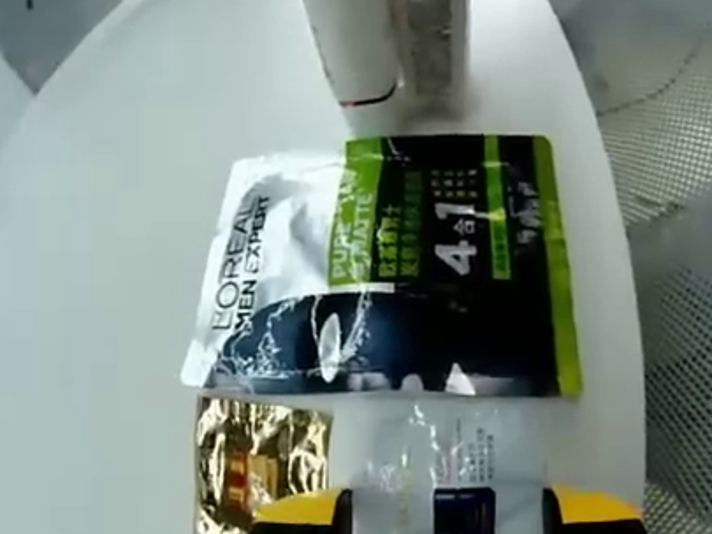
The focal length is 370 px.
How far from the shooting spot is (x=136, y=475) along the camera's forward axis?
0.140 metres

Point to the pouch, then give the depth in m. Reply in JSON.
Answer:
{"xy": [391, 269], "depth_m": 0.143}

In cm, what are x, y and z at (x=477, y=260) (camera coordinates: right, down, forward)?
(4.6, -0.3, 13.7)

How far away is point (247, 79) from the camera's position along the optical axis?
0.780 feet

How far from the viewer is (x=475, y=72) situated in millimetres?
189

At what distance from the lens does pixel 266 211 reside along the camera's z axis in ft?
0.567

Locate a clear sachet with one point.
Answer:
(443, 471)

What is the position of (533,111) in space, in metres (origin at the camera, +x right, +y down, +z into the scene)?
(0.087, -0.086, 0.168)

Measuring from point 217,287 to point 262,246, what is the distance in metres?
0.028

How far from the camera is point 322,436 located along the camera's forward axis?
12.7cm

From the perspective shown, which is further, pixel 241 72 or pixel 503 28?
pixel 241 72

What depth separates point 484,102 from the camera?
0.579 feet

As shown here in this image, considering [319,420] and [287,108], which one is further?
[287,108]

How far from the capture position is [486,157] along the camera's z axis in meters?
0.156

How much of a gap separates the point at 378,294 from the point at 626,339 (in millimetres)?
98

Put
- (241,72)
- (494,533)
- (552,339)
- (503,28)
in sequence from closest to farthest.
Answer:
(494,533), (552,339), (503,28), (241,72)

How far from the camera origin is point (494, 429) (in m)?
0.112

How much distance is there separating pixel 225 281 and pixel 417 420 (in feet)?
0.339

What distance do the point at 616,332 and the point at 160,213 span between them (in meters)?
0.239
